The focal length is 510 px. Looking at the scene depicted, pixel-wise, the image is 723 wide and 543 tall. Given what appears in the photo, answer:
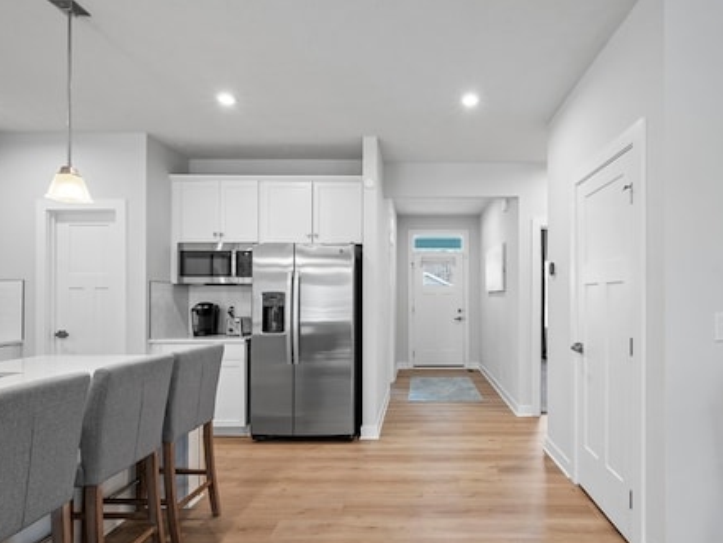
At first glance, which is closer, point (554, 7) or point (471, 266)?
point (554, 7)

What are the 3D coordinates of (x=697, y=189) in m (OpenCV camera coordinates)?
(1.39, -0.34, 1.98)

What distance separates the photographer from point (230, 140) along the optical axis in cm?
480

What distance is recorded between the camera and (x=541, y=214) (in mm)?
5046

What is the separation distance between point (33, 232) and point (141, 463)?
2.81 meters

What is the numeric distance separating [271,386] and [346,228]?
5.11 ft

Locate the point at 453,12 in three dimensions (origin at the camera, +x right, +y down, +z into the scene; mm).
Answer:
(451, -1247, 2486)

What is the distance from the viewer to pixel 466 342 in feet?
27.3

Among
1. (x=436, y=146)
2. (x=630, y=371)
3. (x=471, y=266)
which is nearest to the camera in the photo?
(x=630, y=371)

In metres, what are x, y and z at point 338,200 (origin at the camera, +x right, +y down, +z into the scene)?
(-0.19, -0.65, 4.84)

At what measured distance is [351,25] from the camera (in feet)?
8.78

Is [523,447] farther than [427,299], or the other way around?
[427,299]

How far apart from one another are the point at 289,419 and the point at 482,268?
443 cm

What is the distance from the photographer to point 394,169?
5.27 metres

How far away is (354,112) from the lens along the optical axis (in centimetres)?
393

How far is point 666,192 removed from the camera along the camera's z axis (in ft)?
6.55

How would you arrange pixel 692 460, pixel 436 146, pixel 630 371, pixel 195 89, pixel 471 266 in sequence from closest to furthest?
1. pixel 692 460
2. pixel 630 371
3. pixel 195 89
4. pixel 436 146
5. pixel 471 266

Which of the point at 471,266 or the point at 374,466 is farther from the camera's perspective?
the point at 471,266

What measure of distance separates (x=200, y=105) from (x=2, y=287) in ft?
7.71

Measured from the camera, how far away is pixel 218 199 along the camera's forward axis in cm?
499

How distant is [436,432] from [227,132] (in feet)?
10.5

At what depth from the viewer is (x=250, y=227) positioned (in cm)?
493

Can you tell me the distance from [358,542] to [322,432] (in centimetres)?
193
